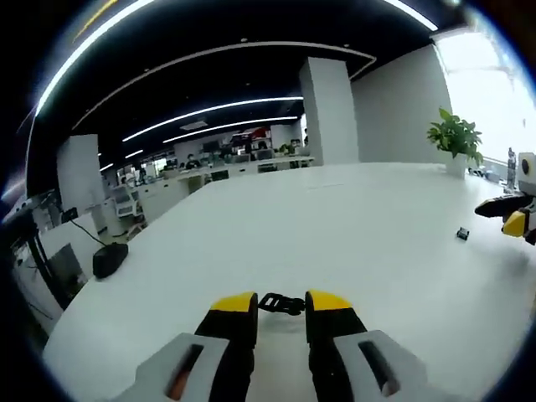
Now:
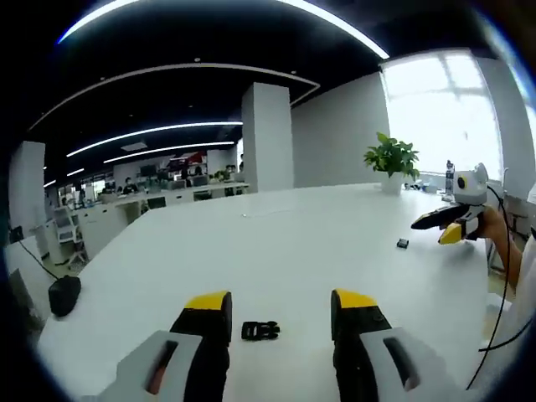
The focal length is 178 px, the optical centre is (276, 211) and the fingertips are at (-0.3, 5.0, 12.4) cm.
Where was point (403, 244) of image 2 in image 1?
[463, 235]
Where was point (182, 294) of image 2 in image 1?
[226, 267]
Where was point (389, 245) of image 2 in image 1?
[448, 234]
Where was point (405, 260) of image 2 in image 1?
[464, 252]
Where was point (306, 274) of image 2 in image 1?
[352, 253]
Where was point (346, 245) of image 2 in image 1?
[402, 227]
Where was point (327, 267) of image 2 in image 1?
[377, 249]
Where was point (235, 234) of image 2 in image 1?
[288, 206]
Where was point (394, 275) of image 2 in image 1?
[450, 266]
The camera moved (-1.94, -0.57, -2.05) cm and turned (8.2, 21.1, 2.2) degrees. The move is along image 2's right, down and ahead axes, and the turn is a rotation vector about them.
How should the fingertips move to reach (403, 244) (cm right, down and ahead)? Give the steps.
In image 1: (463, 235)
Lens distortion: too large to triangulate
Estimated depth ~ 24.8 cm
Right of the camera ~ 22.2 cm
Down from the camera ~ 5.9 cm
Offset = (right, down, depth) - fingertips = (22.2, 5.9, 24.8) - (-0.3, 5.0, 12.4) = (22.5, 0.9, 12.4) cm
Would the fingertips close on that exact spot? no
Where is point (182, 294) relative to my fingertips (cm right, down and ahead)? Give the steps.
In image 1: (226, 267)
Lens distortion: too large to triangulate
Estimated depth ~ 17.4 cm
Right of the camera ~ -11.1 cm
Down from the camera ~ 9.9 cm
Offset = (right, down, depth) - fingertips = (-11.1, 9.9, 17.4) - (-0.3, 5.0, 12.4) = (-10.8, 4.9, 5.0) cm
Would the fingertips close on that exact spot? no
